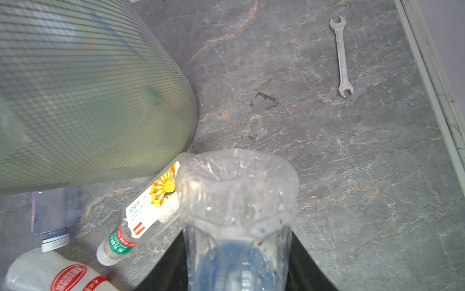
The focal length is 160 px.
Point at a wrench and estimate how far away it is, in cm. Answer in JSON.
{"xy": [338, 26], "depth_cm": 28.1}
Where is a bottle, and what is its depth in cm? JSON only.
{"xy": [152, 212], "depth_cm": 22.6}
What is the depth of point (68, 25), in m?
0.10
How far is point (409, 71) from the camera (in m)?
0.25
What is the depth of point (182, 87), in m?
0.26
